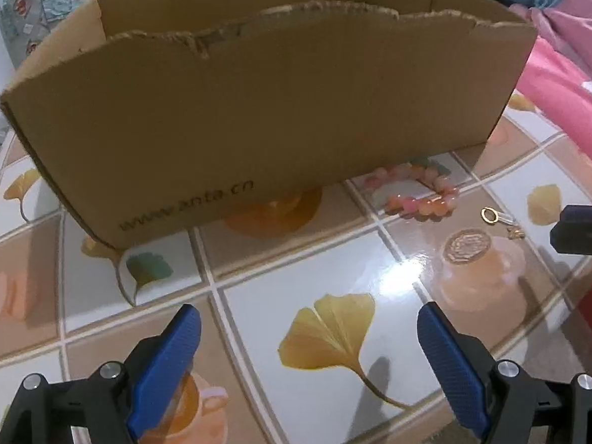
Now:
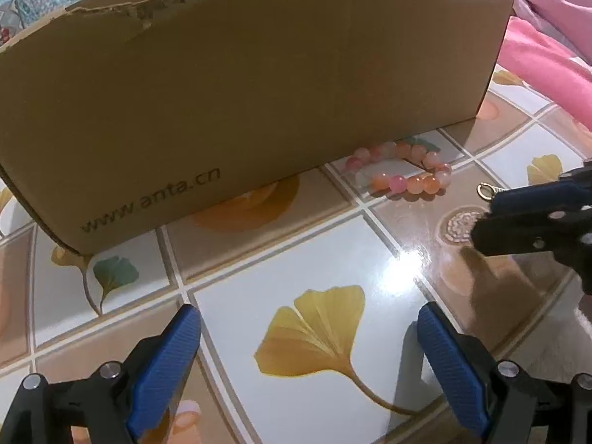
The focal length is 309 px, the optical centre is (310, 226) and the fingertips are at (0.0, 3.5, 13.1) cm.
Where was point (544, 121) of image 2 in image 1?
[550, 150]
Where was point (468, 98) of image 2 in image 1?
[482, 125]
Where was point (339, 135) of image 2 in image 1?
[361, 154]
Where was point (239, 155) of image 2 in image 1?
[272, 170]
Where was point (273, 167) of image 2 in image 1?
[300, 180]
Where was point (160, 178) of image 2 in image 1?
[197, 186]
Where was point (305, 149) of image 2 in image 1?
[329, 166]
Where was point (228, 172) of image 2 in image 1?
[260, 183]
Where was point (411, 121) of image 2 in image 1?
[427, 144]
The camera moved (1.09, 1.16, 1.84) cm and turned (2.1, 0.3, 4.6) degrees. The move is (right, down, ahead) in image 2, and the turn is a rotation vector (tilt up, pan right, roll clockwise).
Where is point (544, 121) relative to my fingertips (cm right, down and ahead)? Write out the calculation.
Same point in image 1: (550, 150)
Lens distortion: too large to triangulate
Depth by eye ≈ 20.2 cm
Right of the camera ≈ 20.6 cm
Down from the camera ≈ -9.2 cm
From the fingertips = (right, down, depth) - fingertips = (20.6, -9.2, 20.2) - (0.0, 3.5, 13.1) = (20.6, -12.7, 7.1) cm
Between the fingers? no
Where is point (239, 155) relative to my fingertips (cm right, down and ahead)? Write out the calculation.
Same point in image 1: (272, 170)
Lens distortion: small
Without the rotation = (272, 170) rotated by (-2.1, -0.3, -4.6) degrees = (267, 185)
Parallax in y = 185 - 155 = 30 px
Pixels from centre = 185 - 226 = -41 px
Depth = (focal length * move down - pixels from centre * move ahead) / parallax = (309 * 1.16 - (-41) * 1.84) / 30 = (358.44 - (-75.44)) / 30 = 433.88 / 30 = 14.5 cm
Right of the camera = (x - centre x) * depth / focal length = (239 - 310) * 14.5 / 309 = -3.3 cm
Down from the camera = (y - centre y) * depth / focal length = (155 - 226) * 14.5 / 309 = -3.3 cm
From the fingertips = (right, down, depth) - fingertips = (-3.3, -3.3, 14.5) - (0.0, 3.5, 13.1) = (-3.3, -6.8, 1.4) cm
Between the fingers? no
